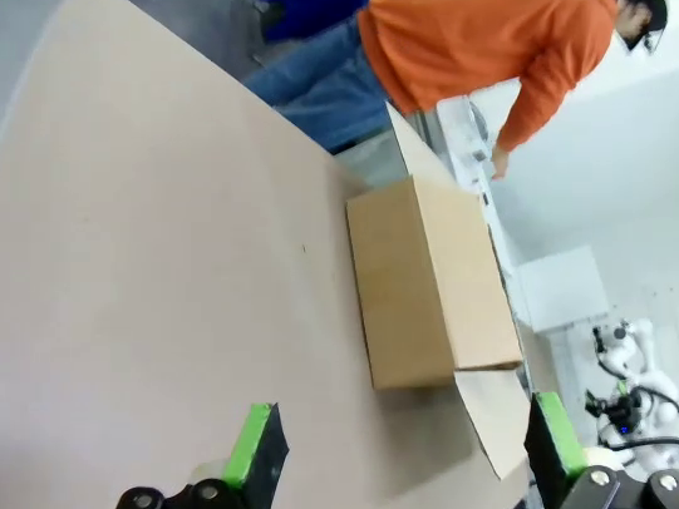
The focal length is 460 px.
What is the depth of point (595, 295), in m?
2.112
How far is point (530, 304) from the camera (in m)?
2.294
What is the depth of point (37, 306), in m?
0.211
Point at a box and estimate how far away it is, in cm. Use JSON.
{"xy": [434, 302], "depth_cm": 50.0}
